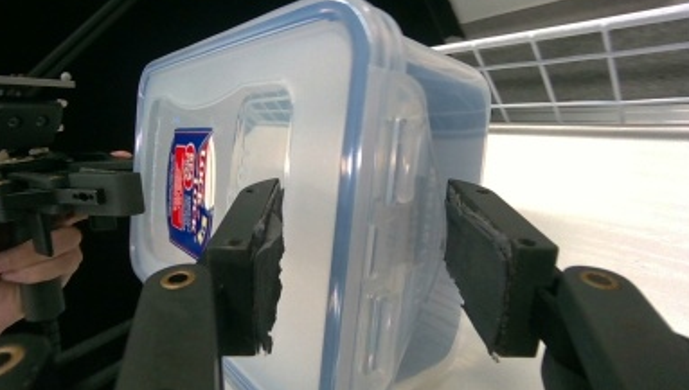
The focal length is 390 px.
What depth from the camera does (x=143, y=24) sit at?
1027 mm

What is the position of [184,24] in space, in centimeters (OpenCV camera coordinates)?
(-46.3, -49.4, 110.0)

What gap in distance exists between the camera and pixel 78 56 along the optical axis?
3.080 ft

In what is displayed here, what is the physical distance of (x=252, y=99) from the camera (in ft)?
0.529

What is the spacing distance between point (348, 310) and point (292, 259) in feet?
0.102

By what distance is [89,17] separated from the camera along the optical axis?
3.111 ft

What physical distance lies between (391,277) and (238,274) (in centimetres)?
4.1

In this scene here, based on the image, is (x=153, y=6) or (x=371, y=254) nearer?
(x=371, y=254)

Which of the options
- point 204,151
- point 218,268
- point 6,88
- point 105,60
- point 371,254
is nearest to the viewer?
point 218,268

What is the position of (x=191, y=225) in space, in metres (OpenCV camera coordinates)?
(-0.081, 0.016, 0.205)

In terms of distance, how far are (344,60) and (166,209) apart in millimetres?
175

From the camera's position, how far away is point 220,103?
0.599ft

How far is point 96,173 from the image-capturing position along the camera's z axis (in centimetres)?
20.5

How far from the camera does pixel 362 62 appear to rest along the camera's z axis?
89 millimetres

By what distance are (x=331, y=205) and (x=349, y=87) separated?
0.029 metres

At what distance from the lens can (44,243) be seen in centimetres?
21.7

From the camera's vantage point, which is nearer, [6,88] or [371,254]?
[371,254]

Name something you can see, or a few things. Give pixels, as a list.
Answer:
- clear container (310,198)
